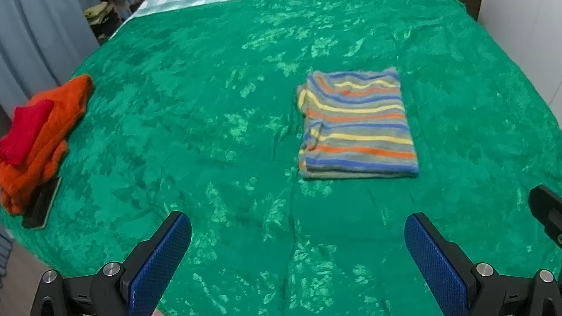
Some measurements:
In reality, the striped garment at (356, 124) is 18 centimetres wide.
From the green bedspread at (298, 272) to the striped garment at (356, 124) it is 26 centimetres.
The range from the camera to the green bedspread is 30 centimetres.
